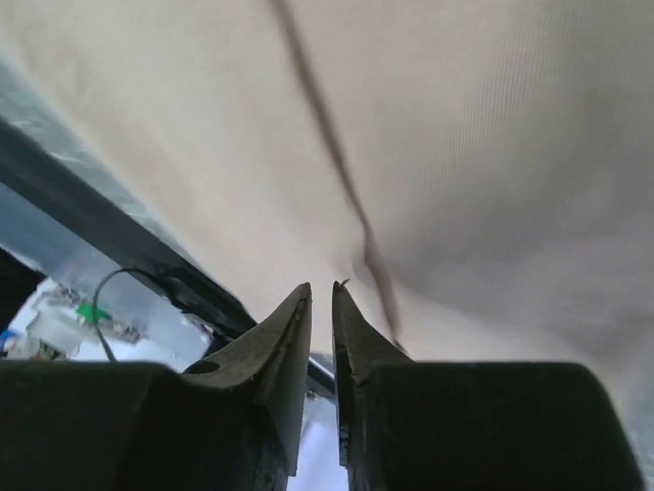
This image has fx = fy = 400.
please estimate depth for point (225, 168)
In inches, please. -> The z-distance from the camera to point (225, 168) is 6.4 inches.
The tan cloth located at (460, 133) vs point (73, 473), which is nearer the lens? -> Comparing the tan cloth located at (460, 133) and point (73, 473), the smaller distance from the camera belongs to point (73, 473).
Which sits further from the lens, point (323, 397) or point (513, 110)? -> As for point (513, 110) and point (323, 397), the farther away is point (323, 397).
